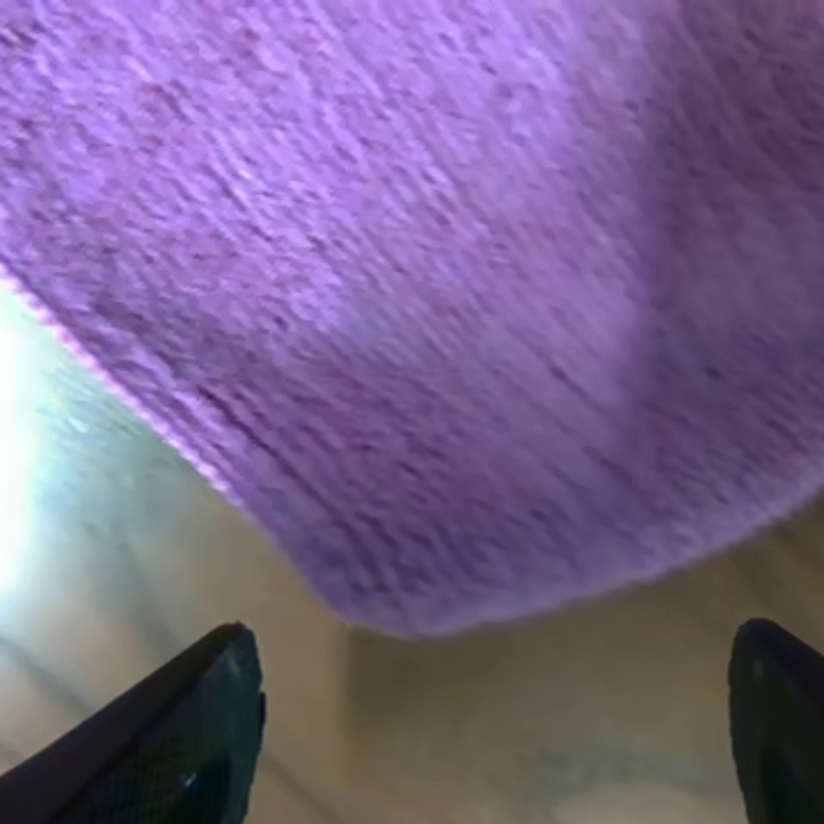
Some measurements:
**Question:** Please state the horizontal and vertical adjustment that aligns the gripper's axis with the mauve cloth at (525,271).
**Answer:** right by 0.2in, up by 1.6in

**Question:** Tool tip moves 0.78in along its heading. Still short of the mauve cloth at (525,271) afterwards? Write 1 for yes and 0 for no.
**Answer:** 1

